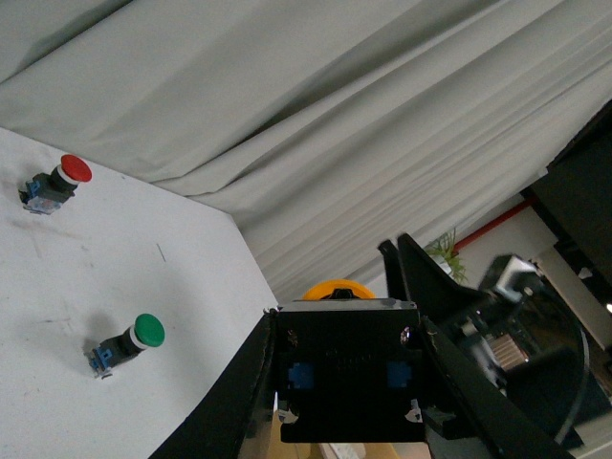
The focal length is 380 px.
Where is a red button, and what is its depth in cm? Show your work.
Pixel: (75, 167)
Edge pixels: (62, 168), (89, 168)
Apparent size = 89 − 62 = 27 px
Actual size ≈ 3.0 cm
Depth = focal length × actual size / apparent size = 380 × 3.0 / 27 = 42.2 cm
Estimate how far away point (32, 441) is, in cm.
30.9
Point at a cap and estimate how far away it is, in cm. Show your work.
Pixel: (149, 332)
Edge pixels: (149, 314), (149, 345)
Apparent size = 345 − 314 = 31 px
Actual size ≈ 3.4 cm
Depth = focal length × actual size / apparent size = 380 × 3.4 / 31 = 41.7 cm
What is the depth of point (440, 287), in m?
0.239
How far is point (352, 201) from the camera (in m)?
1.189
